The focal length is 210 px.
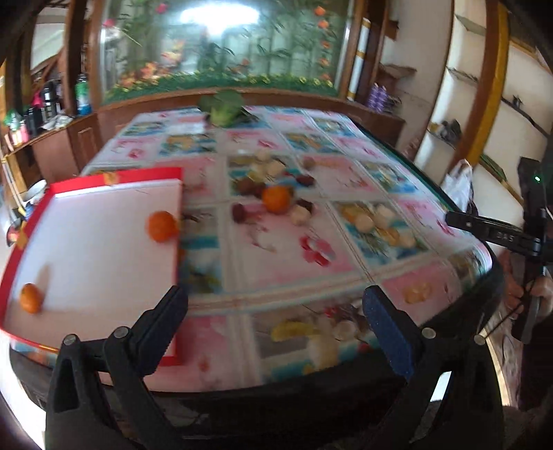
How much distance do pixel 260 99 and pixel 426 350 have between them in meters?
1.435

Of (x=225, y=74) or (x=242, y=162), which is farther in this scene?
(x=225, y=74)

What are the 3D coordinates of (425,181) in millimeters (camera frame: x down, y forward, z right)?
(-122, 441, 392)

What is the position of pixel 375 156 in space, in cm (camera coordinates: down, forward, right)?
(-18.4, 48.2, 26.1)

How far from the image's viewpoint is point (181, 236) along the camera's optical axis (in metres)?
0.221

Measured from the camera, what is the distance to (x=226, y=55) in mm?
995

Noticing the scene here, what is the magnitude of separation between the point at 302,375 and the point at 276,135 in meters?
0.479

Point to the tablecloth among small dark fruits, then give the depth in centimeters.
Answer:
[238, 211], 24.5 centimeters

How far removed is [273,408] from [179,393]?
68 millimetres

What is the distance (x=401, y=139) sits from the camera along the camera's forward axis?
145.9 centimetres

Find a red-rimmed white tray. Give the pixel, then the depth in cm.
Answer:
(103, 180), 24.0 cm

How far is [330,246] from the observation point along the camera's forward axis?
9.39 inches

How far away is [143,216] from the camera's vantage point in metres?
0.226

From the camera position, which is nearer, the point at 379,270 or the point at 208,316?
the point at 208,316

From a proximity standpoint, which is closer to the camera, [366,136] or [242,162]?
[242,162]

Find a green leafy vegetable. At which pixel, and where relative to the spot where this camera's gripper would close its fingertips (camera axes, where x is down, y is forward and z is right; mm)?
(222, 107), offset (-332, 323, -129)

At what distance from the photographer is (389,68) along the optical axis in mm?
1131

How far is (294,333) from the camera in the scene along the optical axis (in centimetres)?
16.0

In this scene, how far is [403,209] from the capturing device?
1.055ft

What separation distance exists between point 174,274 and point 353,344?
0.547ft
